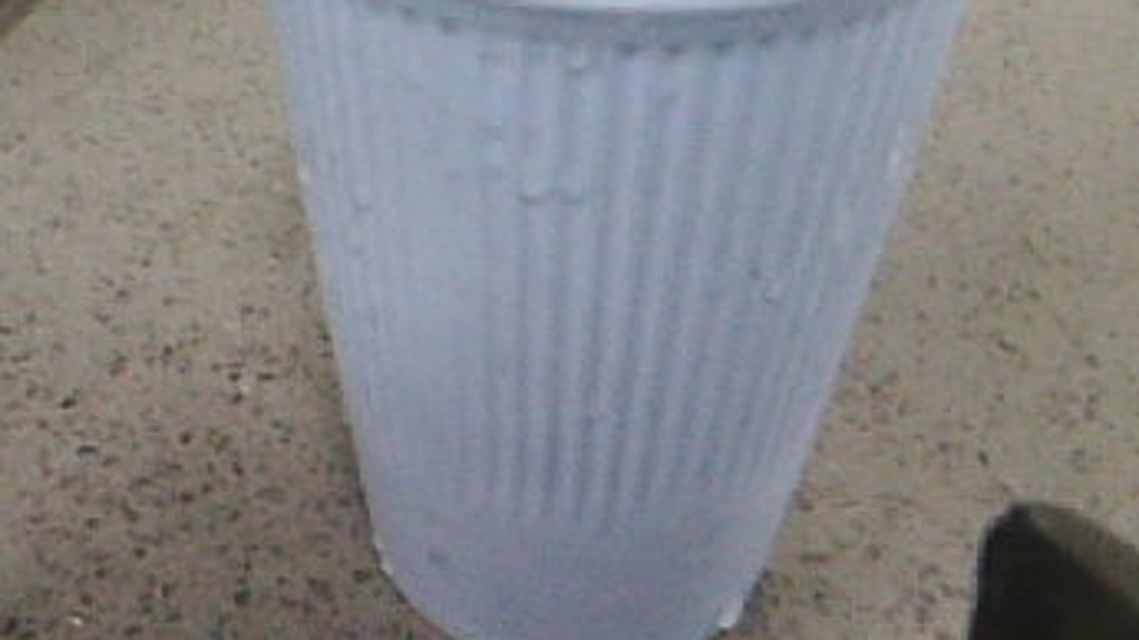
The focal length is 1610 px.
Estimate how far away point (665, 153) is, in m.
0.151
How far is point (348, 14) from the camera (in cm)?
15.6
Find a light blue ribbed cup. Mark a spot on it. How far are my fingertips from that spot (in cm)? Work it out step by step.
Where the fingertips would meet: pixel (391, 631), depth ~ 11.7 cm
Light blue ribbed cup: pixel (622, 202), depth ~ 15.5 cm
Ahead = object depth - fingertip depth = 15.5 - 11.7 = 3.8 cm
Right of the fingertips ~ 2.2 cm
Down from the fingertips ~ -3.1 cm
Distance = sqrt(ahead**2 + right**2 + down**2) = sqrt(3.8**2 + 2.2**2 + (-3.1)**2) = 5.4 cm
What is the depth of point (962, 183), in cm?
30.5
